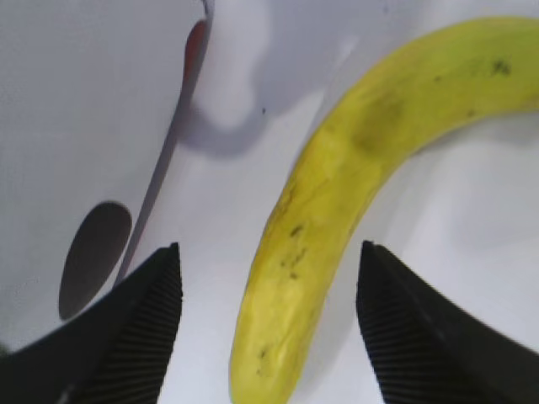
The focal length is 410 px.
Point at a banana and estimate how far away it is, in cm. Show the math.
Pixel: (337, 210)
Edges: (233, 344), (513, 18)
Size in pixels = √((513 - 233)² + (344 - 18)²) = 430 px
Physical size ≈ 15.1 cm
Depth = focal length · physical size / size in pixels = 410 · 15.1 / 430 = 14.4 cm
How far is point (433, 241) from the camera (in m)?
0.17
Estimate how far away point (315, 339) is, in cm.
19.4
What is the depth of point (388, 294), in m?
0.10
